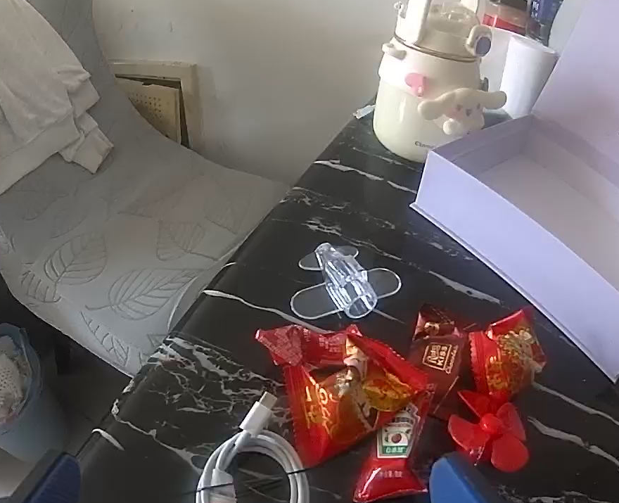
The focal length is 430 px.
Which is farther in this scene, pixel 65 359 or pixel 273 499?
pixel 65 359

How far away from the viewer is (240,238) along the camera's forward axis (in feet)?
2.454

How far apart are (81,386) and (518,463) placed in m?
1.067

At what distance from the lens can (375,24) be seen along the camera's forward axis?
2.214 ft

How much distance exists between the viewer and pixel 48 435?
0.747m

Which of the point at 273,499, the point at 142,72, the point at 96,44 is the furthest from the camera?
the point at 142,72

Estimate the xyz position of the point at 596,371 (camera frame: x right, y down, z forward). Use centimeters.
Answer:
(21.6, 7.7, 26.0)

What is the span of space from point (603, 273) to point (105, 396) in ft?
3.452

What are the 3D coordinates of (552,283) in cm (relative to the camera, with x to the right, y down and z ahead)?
(17.9, 1.7, 28.1)

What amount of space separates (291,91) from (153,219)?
0.369 m

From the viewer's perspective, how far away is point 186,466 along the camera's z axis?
0.196 m

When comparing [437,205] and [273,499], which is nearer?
[273,499]

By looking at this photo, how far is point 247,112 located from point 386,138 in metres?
0.553

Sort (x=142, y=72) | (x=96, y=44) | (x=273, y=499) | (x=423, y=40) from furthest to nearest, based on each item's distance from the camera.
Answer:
1. (x=142, y=72)
2. (x=96, y=44)
3. (x=423, y=40)
4. (x=273, y=499)

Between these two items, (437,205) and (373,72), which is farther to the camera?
(373,72)

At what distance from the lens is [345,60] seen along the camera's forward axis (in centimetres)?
74.2

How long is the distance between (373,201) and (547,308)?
17.0cm

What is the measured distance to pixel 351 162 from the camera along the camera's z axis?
41.5cm

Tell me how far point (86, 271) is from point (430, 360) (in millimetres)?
601

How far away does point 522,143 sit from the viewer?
0.460 meters

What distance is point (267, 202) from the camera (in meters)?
0.828

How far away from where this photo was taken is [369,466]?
19.8 cm

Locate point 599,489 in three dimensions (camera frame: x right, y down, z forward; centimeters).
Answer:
(18.9, 13.6, 19.5)
